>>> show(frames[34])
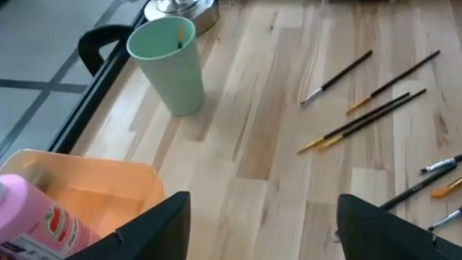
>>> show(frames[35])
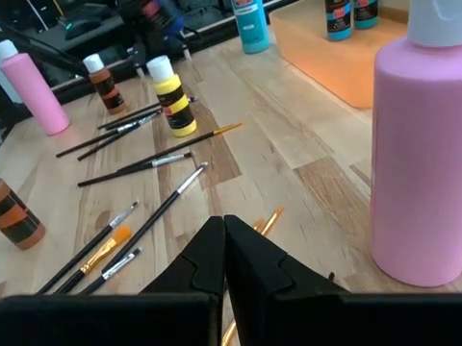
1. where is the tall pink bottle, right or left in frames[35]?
right
